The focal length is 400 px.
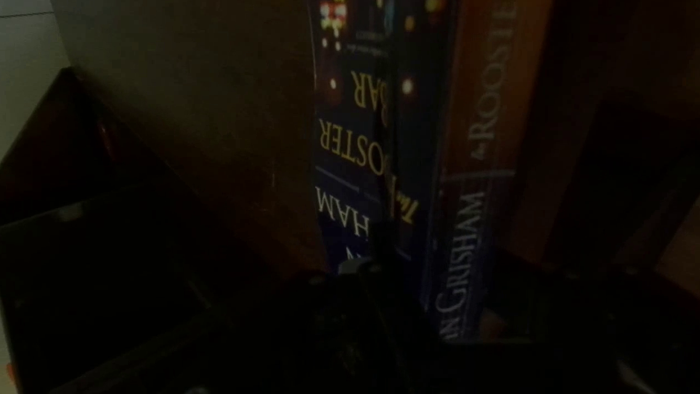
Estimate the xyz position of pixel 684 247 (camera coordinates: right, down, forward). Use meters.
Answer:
(0.105, 0.016, 0.127)

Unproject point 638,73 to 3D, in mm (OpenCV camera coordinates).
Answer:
(85, -36, 119)

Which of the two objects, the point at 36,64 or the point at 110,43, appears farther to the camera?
the point at 36,64

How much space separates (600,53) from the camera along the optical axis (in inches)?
4.87

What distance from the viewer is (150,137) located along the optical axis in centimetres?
58.0

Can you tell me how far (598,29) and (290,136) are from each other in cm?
19.5

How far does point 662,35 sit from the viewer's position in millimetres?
112

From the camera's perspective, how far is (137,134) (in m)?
0.631

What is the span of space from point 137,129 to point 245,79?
40.6 cm

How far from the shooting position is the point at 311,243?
0.311m

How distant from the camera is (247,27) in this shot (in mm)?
270

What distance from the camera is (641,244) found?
13.5 cm

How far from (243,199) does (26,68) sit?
3.067 feet

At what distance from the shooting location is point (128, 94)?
0.579 meters

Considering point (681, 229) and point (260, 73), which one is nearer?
point (681, 229)

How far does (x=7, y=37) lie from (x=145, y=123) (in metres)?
0.647

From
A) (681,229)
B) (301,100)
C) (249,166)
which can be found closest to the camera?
(681,229)
